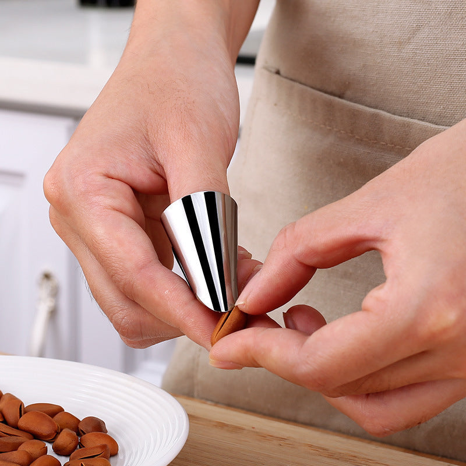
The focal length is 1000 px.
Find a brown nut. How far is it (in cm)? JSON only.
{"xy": [39, 425], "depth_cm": 38.8}
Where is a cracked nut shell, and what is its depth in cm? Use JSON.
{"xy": [229, 324], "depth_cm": 36.0}
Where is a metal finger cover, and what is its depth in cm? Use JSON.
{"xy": [206, 246], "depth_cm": 36.6}
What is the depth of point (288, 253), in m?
0.34
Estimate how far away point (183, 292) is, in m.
0.37
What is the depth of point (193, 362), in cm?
54.6
